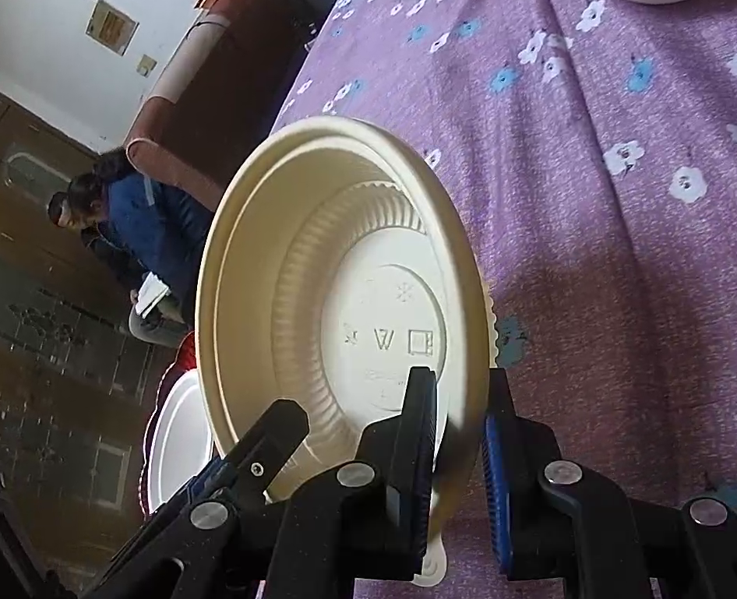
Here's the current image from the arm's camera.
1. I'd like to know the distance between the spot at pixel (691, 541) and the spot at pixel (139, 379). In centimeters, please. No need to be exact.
Approx. 337cm.
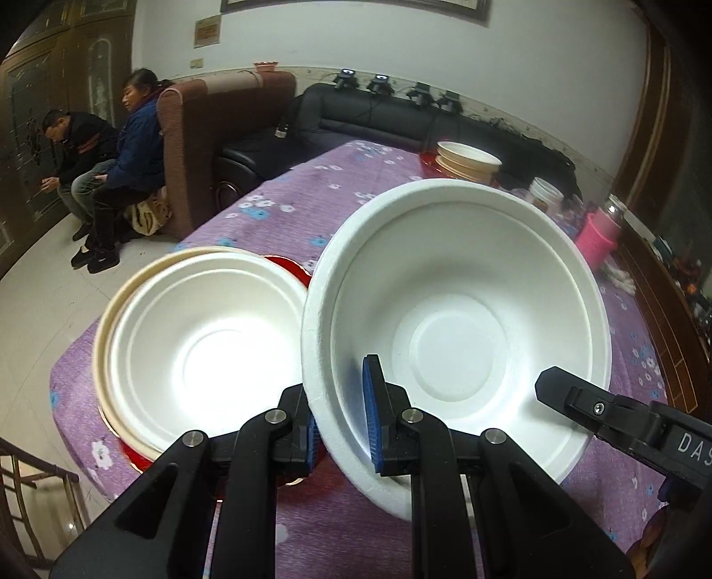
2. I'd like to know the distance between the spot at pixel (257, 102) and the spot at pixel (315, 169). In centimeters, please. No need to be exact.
Approx. 119cm.
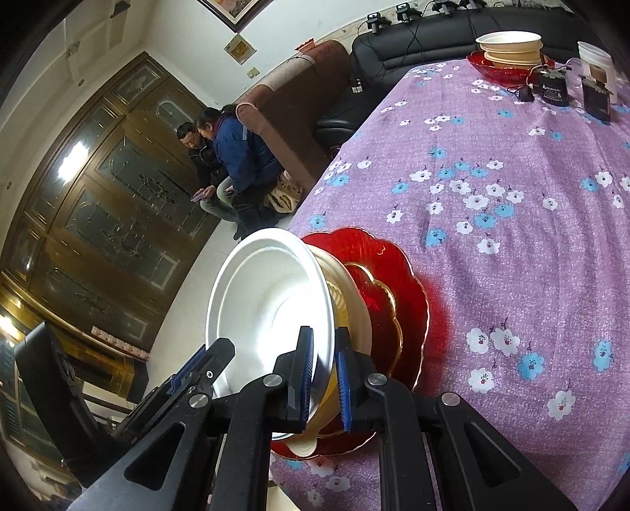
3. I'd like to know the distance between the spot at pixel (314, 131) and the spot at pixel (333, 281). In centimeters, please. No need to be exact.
Approx. 138cm.
